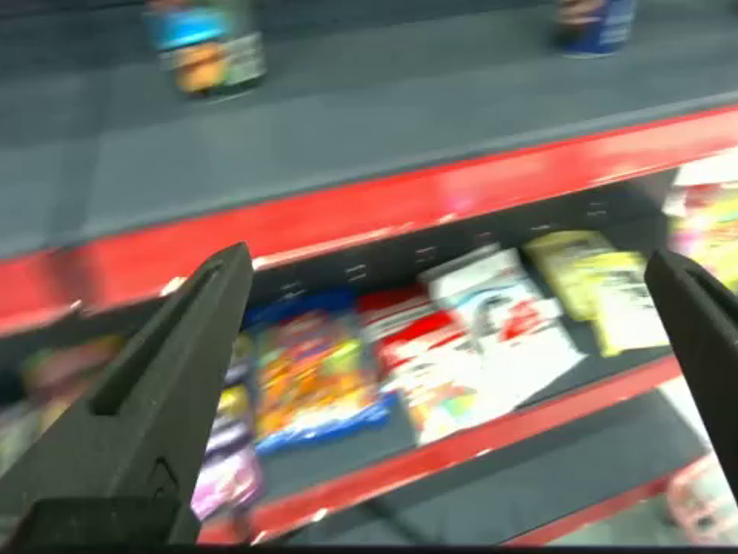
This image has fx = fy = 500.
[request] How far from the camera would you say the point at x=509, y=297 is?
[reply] Its depth is about 29.2 in.
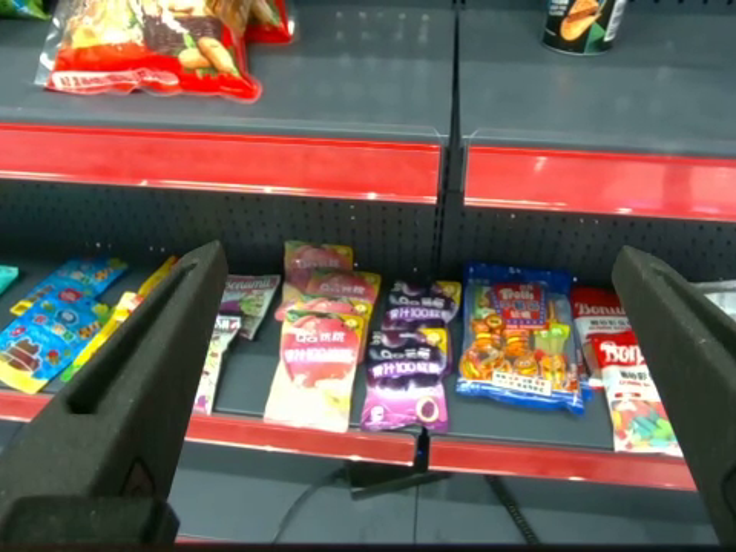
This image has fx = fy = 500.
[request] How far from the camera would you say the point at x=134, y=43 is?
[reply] Its depth is about 15.9 in.
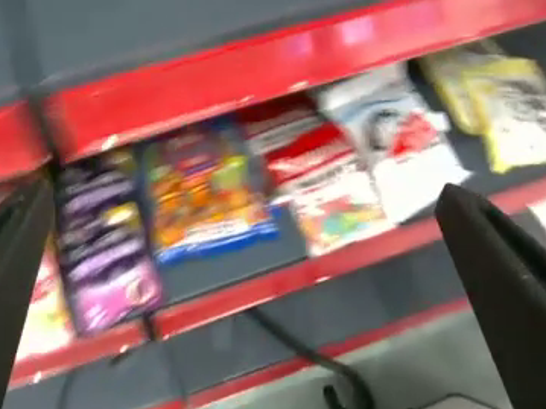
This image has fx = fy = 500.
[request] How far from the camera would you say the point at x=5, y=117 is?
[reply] Its depth is about 10.7 in.
